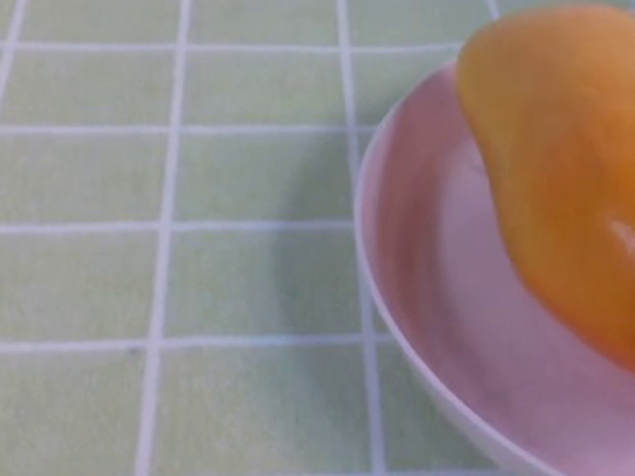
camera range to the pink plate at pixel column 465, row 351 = 28.3 centimeters
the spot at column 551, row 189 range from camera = 24.7 centimeters
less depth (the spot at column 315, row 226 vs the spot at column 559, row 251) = the spot at column 559, row 251
